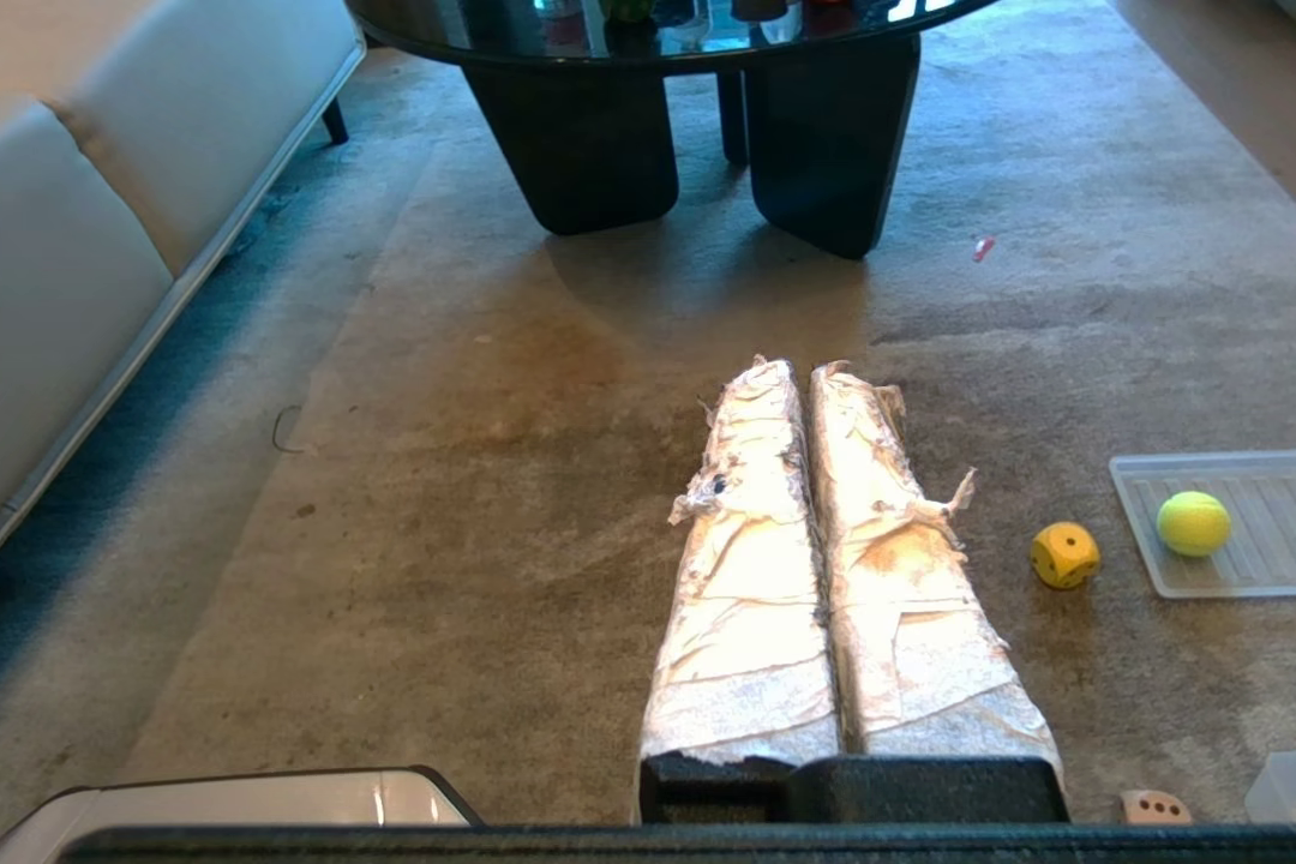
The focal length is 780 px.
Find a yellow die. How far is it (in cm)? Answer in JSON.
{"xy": [1065, 550], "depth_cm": 77.1}
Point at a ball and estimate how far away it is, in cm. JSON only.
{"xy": [1193, 514], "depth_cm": 78.8}
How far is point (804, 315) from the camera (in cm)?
111.7
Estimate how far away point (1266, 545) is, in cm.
81.3
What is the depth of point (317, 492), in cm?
96.4
